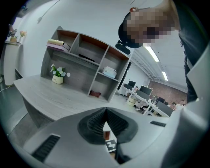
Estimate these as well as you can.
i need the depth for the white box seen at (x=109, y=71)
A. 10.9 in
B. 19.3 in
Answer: B
